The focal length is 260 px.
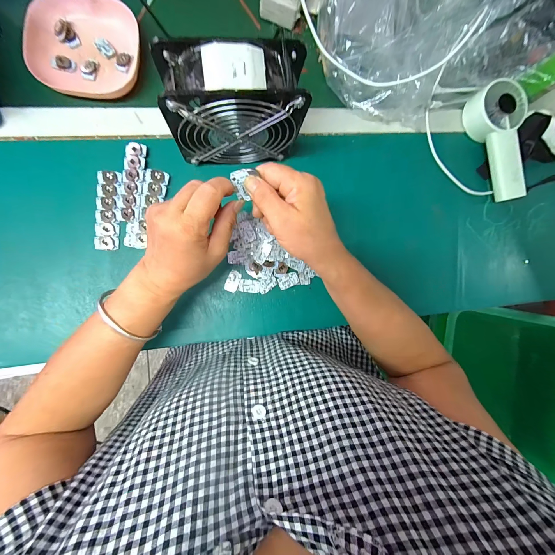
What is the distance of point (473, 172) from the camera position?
1.443 feet

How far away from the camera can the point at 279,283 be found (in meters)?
0.38

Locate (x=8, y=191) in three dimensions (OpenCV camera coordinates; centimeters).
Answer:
(-36.2, -11.6, 34.8)

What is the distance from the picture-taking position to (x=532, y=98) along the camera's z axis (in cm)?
41.5

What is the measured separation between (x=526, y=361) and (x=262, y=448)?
102.8cm

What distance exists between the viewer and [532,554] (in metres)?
0.14

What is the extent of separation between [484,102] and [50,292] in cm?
68.6

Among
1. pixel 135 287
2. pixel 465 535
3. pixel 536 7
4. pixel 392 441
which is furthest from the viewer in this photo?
pixel 536 7

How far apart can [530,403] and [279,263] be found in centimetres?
101.7

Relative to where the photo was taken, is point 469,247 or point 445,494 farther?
point 469,247

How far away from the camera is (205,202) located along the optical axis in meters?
0.22

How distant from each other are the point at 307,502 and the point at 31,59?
0.59 meters

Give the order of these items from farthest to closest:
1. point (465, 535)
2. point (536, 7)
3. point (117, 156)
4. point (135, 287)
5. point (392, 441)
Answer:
point (536, 7), point (117, 156), point (135, 287), point (392, 441), point (465, 535)

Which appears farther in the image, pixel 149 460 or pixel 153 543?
pixel 149 460

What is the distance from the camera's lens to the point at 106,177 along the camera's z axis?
35.5 cm

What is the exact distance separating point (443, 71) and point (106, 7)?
0.50 metres

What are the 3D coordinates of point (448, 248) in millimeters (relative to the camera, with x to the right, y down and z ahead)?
(283, -48, 426)

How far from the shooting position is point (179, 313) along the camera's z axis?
0.37 metres

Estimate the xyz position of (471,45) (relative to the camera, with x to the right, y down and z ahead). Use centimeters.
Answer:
(28.2, -33.7, 37.6)

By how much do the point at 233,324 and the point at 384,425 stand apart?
0.758ft

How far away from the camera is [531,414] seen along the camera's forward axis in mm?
824

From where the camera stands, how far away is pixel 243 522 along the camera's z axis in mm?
174
